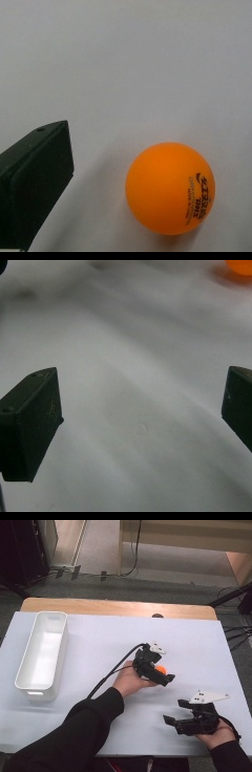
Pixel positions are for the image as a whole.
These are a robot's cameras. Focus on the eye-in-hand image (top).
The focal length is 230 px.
For a two-finger grasp, how wide is the ball at (171, 188)? Tell me briefly. -> About 3.7 cm across.
what depth is the ball at (171, 188) at
Tell me briefly. -> About 8.6 cm from the camera.
